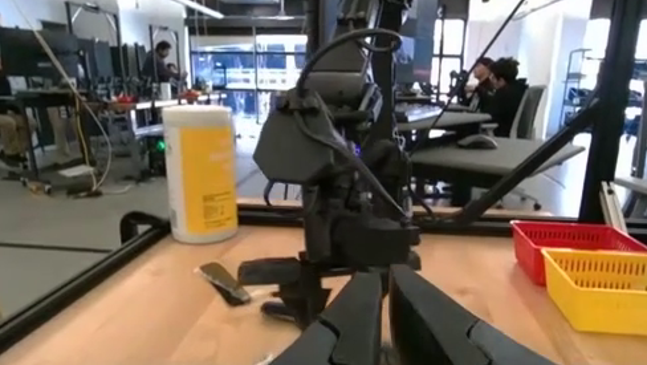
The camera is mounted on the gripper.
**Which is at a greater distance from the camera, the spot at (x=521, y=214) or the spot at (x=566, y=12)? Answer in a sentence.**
Comparing the spot at (x=521, y=214) with the spot at (x=566, y=12), the object at greater depth is the spot at (x=566, y=12).

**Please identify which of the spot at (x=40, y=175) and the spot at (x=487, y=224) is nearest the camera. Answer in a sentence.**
Of the spot at (x=40, y=175) and the spot at (x=487, y=224), the camera is closer to the spot at (x=487, y=224).

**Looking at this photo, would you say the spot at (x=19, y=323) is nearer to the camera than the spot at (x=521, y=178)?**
yes

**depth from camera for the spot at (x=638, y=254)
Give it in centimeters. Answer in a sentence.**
The distance from the camera to the spot at (x=638, y=254) is 51 centimetres.

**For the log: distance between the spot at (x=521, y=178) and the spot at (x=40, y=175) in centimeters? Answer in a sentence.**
The straight-line distance between the spot at (x=521, y=178) and the spot at (x=40, y=175) is 472 centimetres.

